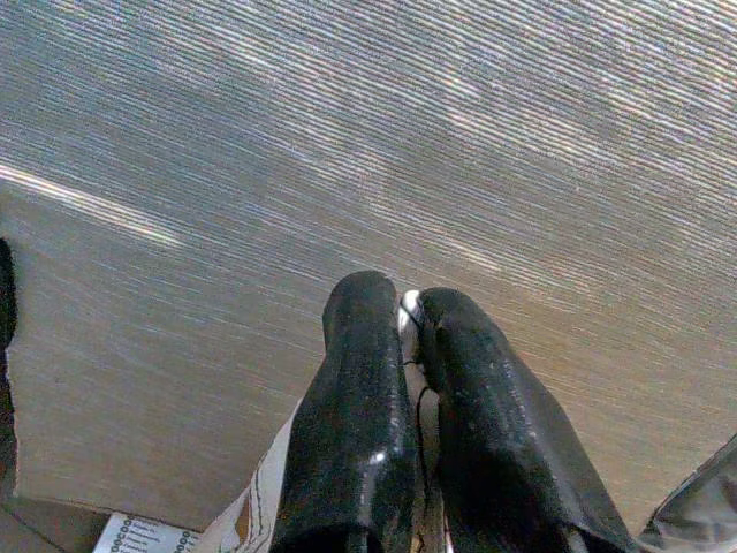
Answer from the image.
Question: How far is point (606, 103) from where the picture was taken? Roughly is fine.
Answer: 0.13 m

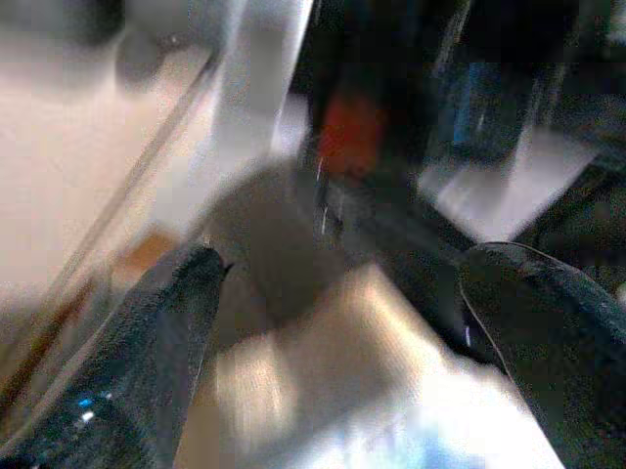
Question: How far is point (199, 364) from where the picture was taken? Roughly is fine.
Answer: 0.09 m

